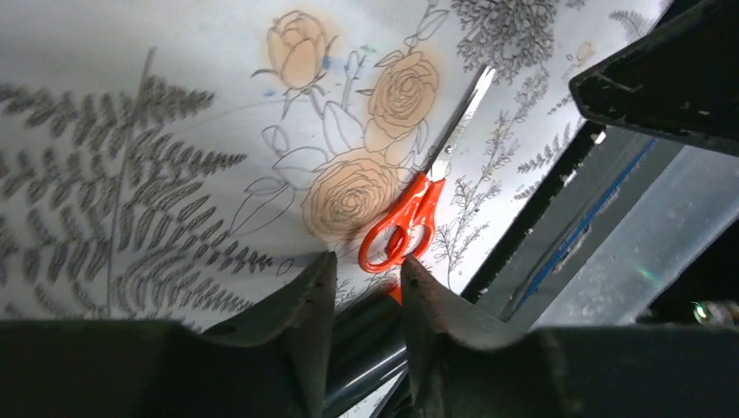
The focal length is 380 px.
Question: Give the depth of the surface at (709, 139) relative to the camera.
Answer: 89 millimetres or so.

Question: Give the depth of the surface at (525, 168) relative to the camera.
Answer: 187 millimetres or so.

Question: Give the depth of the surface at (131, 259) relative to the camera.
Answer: 108 millimetres or so.

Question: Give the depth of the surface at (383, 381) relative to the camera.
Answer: 171 millimetres or so.

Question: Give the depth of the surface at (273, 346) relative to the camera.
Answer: 61 millimetres or so.

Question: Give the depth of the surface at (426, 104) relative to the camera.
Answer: 131 millimetres or so.

